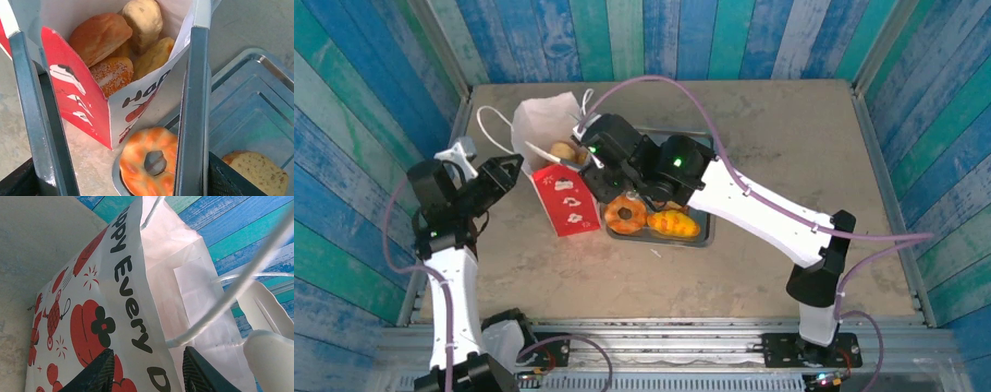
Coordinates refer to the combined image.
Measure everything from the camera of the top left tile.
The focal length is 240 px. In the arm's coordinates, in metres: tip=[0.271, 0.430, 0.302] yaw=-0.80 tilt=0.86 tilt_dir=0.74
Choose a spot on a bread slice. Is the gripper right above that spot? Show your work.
Bread slice: pixel (256, 172)
Spot straight below the gripper: (116, 174)
Error right in the image ≈ 0.201 m
Error up in the image ≈ 0.002 m
Image right, in the arm's axes = (cos(yaw), sin(yaw)) = (cos(-0.80), sin(-0.80)) = (0.697, -0.717)
Image up, in the arm's axes = (-sin(yaw), cos(yaw)) = (0.717, 0.697)
Move = error right × image right + error up × image up = 0.201 × (0.697, -0.717) + 0.002 × (0.717, 0.697) = (0.142, -0.143) m
Target = tip + move = (0.271, 0.430) + (0.142, -0.143) = (0.413, 0.287) m
Length of the move = √(0.142² + (-0.143)²) = 0.202 m
Lined up (within 0.02 m)? 0.202 ≥ 0.02, so no
